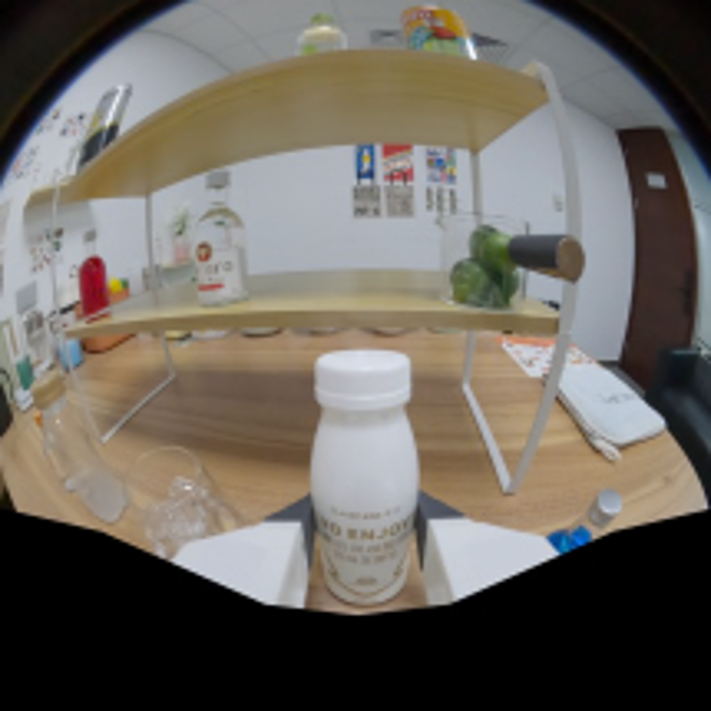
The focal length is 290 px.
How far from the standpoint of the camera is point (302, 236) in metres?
1.888

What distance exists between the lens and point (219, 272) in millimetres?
172

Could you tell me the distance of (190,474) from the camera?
0.559 feet

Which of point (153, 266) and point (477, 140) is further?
point (153, 266)

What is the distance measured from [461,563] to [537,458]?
248 millimetres

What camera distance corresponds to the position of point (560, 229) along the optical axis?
5.369 feet

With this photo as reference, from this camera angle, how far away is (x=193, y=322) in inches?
6.66

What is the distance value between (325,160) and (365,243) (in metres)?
0.676

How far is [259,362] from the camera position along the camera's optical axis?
19.22 inches

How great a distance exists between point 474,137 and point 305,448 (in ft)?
1.221

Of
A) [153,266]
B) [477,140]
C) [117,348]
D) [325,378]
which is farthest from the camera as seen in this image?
[117,348]

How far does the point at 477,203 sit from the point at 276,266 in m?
1.909

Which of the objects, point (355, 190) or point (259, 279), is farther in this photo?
point (355, 190)

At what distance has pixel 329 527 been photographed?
0.102m

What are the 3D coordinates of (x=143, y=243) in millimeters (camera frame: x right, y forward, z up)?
(-1034, 1040, 549)

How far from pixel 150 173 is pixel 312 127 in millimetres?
205

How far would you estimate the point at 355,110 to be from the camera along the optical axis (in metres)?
0.177

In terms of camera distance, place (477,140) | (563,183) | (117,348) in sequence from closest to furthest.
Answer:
(477,140), (117,348), (563,183)

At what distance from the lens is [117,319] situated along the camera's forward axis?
18.6 cm

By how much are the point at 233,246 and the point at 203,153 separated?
7.07 inches

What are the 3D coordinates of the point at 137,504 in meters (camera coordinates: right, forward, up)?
(-0.143, 0.126, -0.097)

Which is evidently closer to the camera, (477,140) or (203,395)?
(477,140)

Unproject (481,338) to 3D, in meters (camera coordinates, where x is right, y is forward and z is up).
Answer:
(0.263, 0.566, 0.035)
